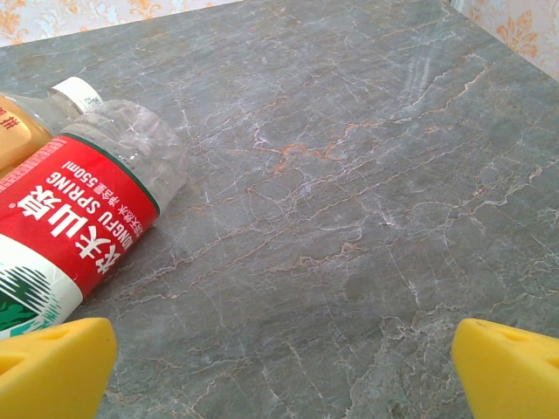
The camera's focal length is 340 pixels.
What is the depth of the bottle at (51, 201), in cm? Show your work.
Actual size ≈ 5.7 cm
Edge pixels: (16, 169), (116, 260)
Size in the image = √((116 - 16)² + (260 - 169)²) = 135 px
Distance from the camera = focal length × actual size / size in the image = 340 × 5.7 / 135 = 14.4 cm
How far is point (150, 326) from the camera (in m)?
0.159
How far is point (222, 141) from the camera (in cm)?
23.7
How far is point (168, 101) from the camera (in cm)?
27.3
